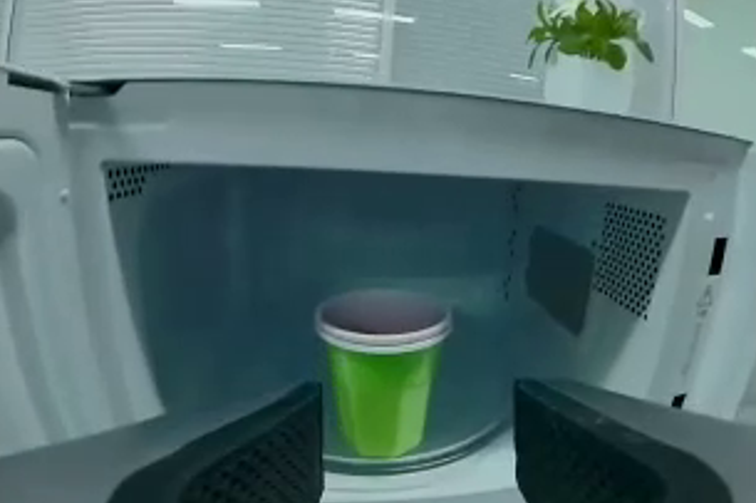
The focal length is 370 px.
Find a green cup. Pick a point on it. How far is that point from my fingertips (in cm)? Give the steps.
Where the fingertips would meet: pixel (446, 373), depth ~ 11.0 cm
Green cup: pixel (380, 375), depth ~ 19.5 cm
Ahead = object depth - fingertip depth = 19.5 - 11.0 = 8.5 cm
Right of the fingertips ~ -3.0 cm
Down from the fingertips ~ 4.3 cm
Distance = sqrt(ahead**2 + right**2 + down**2) = sqrt(8.5**2 + (-3.0)**2 + 4.3**2) = 10.0 cm
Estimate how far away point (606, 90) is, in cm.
31.1
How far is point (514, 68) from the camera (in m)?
1.098
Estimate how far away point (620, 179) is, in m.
0.173
